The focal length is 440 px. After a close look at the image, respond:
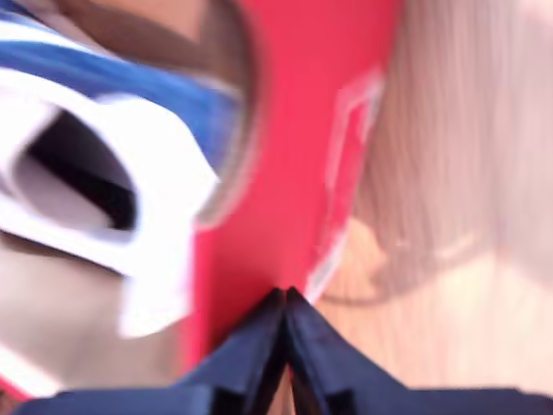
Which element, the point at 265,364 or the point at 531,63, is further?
the point at 531,63

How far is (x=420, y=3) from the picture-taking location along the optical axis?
0.143m

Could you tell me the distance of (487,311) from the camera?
0.598ft

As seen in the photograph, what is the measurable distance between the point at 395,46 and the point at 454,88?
0.080ft

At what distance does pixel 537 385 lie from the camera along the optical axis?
0.187m

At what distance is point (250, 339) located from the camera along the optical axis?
9.8cm

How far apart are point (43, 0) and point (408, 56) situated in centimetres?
17.2

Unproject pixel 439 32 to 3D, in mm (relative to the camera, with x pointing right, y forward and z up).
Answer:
(53, 144, 57)

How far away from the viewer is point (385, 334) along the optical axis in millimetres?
214

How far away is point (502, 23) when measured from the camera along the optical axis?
0.135 meters

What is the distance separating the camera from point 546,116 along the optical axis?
0.142 meters

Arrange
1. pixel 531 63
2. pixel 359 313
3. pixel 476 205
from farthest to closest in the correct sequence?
1. pixel 359 313
2. pixel 476 205
3. pixel 531 63

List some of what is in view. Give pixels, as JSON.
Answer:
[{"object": "red wall", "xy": [281, 111]}, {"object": "shoe", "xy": [96, 160]}]

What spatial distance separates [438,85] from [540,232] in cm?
6.4

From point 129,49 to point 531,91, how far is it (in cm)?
16.5

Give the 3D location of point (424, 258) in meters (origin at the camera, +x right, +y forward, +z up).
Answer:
(0.062, 0.185, -0.021)

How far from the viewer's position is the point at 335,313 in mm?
224

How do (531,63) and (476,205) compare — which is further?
(476,205)
